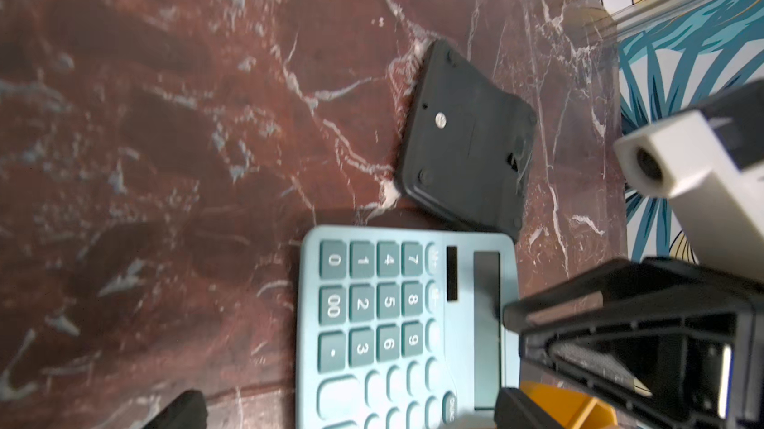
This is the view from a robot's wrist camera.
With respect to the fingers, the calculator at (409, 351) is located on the right.
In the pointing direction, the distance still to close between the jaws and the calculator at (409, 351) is 0.065 meters.
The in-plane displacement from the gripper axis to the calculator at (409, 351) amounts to 0.035 meters to the right and 0.051 meters down.
